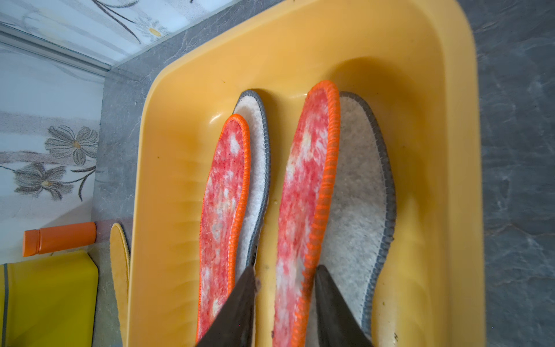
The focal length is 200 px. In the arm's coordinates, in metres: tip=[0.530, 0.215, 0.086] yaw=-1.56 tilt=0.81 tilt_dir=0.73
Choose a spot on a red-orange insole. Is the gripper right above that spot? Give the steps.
Red-orange insole: at (303, 195)
Going straight down, the gripper lands at: (323, 254)
Error right in the picture ≈ 0.007 m (as if seen from straight overhead; perspective puts the point's pixel left of the landing spot)
Error up in the picture ≈ 0.038 m
Picture right, in the arm's axes = (cos(yaw), sin(yaw)) = (cos(-1.56), sin(-1.56)) = (0.011, -1.000)
Picture up, in the arm's axes = (-sin(yaw), cos(yaw)) = (1.000, 0.011)
Move = error right · picture right + error up · picture up = 0.007 · (0.011, -1.000) + 0.038 · (1.000, 0.011) = (0.038, -0.007) m
Goal = tip + move = (0.530, 0.215) + (0.038, -0.007) = (0.568, 0.208) m
Distance to move = √(0.038² + (-0.007)²) = 0.039 m
Lined up (within 0.02 m)? 0.039 ≥ 0.02, so no
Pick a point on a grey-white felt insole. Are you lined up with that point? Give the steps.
Grey-white felt insole: at (357, 195)
Going straight down, the gripper lands at: (323, 254)
Error right in the picture ≈ 0.023 m
Error up in the picture ≈ 0.039 m
Picture right, in the arm's axes = (cos(yaw), sin(yaw)) = (cos(-1.56), sin(-1.56)) = (0.011, -1.000)
Picture up, in the arm's axes = (-sin(yaw), cos(yaw)) = (1.000, 0.011)
Move = error right · picture right + error up · picture up = 0.023 · (0.011, -1.000) + 0.039 · (1.000, 0.011) = (0.039, -0.023) m
Goal = tip + move = (0.530, 0.215) + (0.039, -0.023) = (0.569, 0.192) m
Distance to move = √(0.039² + (-0.023)²) = 0.045 m
Lined up (within 0.02 m)? 0.045 ≥ 0.02, so no
